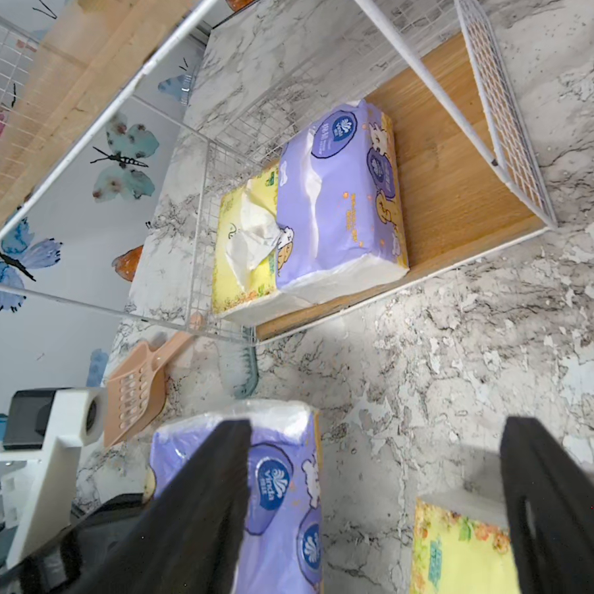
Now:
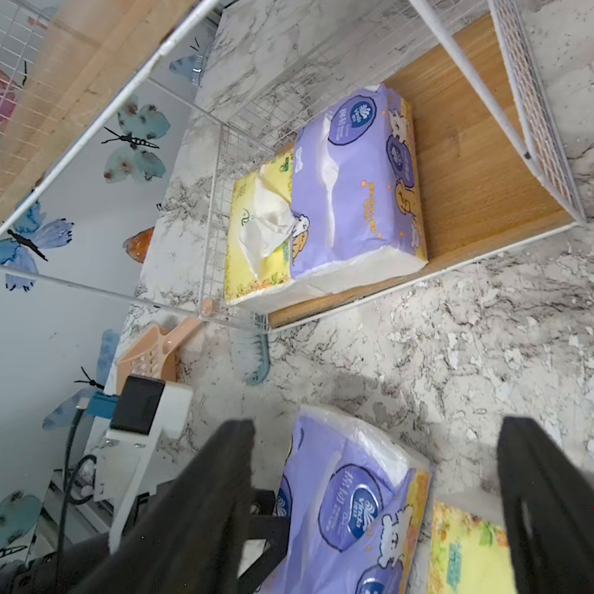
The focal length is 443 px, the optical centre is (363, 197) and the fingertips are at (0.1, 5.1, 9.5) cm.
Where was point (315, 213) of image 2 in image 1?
[299, 225]
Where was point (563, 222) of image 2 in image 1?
[535, 227]
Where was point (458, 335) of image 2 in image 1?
[440, 340]
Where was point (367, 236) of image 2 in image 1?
[349, 246]
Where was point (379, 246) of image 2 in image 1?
[360, 254]
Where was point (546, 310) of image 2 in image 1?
[522, 312]
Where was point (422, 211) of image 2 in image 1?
[403, 221]
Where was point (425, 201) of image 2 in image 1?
[406, 211]
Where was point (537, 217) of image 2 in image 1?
[511, 223]
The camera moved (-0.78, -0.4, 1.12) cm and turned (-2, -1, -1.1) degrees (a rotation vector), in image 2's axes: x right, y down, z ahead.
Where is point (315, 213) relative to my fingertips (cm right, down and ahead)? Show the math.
In image 1: (299, 225)
Lens distortion: small
With the camera's turn undone = (299, 225) rotated by (2, 1, 1.1) degrees = (307, 208)
Shift in x = 307 - 315 = -8 px, too small to triangulate
Estimated depth ≈ 33.6 cm
Right of the camera = (x - centre x) × depth / focal length = (315 - 363) × 33.6 / 443 = -3.6 cm
Down from the camera = (y - centre y) × depth / focal length = (213 - 197) × 33.6 / 443 = 1.2 cm
Offset = (right, down, depth) - fingertips = (-3.6, 1.2, 33.6) - (0.1, 5.1, 9.5) = (-3.7, -3.9, 24.1) cm
Between the fingers? no
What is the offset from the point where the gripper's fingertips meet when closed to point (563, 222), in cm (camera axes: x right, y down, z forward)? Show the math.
In image 1: (535, 227)
Lens distortion: small
With the camera's turn undone = (535, 227) rotated by (2, 1, 1.1) degrees = (543, 215)
Shift in x = 543 - 563 = -20 px
Pixels from centre = 543 - 363 = 180 px
Depth = (focal length × move right - pixels from centre × move ahead) / shift = (443 × (-0.78) - 180 × 1.12) / (-20) = (-345.54 - 201.6) / (-20) = -547.14 / (-20) = 27.4 cm
Right of the camera = (x - centre x) × depth / focal length = (563 - 363) × 27.4 / 443 = 12.4 cm
Down from the camera = (y - centre y) × depth / focal length = (222 - 197) × 27.4 / 443 = 1.5 cm
Offset = (right, down, depth) - fingertips = (12.4, 1.5, 27.4) - (0.1, 5.1, 9.5) = (12.3, -3.6, 17.9) cm
Between the fingers? no
